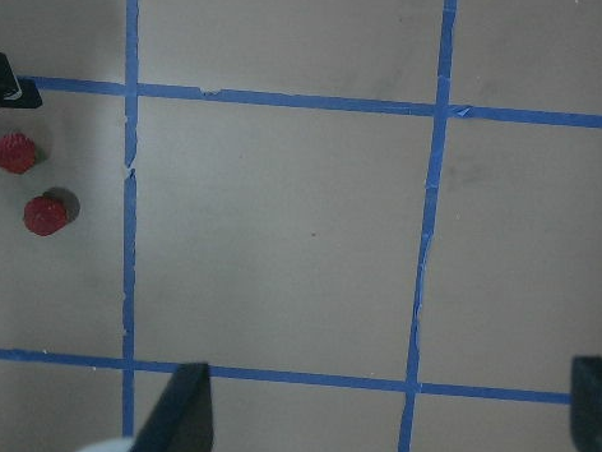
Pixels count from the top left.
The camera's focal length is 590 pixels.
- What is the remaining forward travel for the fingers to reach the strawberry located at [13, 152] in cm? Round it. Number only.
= 29
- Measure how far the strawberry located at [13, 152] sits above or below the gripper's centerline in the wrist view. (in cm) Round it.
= up: 3
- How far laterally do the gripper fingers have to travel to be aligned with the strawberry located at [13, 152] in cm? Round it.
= left: 27
